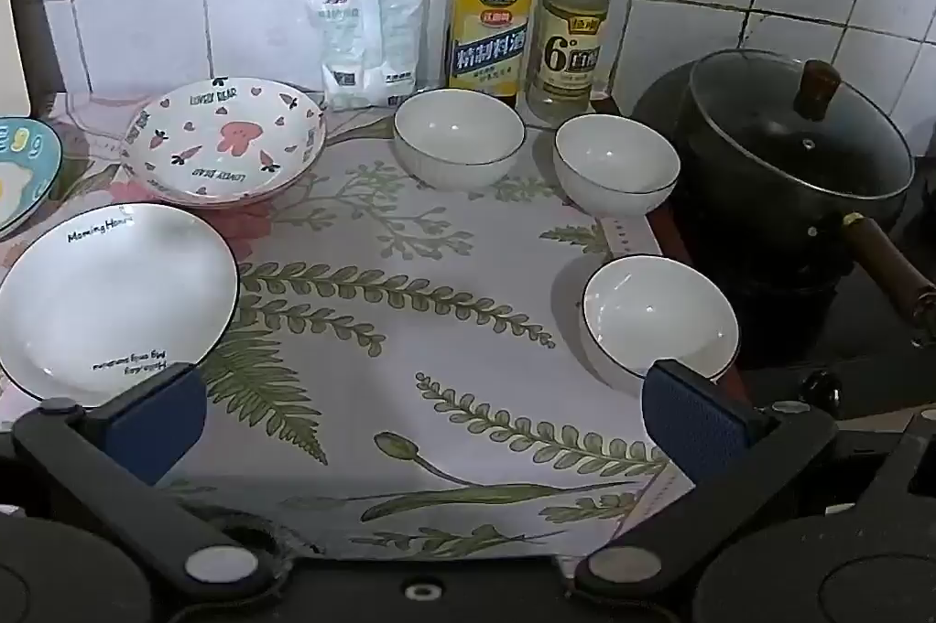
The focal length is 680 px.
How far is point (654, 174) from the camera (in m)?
0.612
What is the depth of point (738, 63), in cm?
64.4
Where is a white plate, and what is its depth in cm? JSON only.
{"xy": [125, 292], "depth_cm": 51.0}
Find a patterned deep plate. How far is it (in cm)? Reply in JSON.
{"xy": [228, 139], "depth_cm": 66.6}
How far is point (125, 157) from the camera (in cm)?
59.3
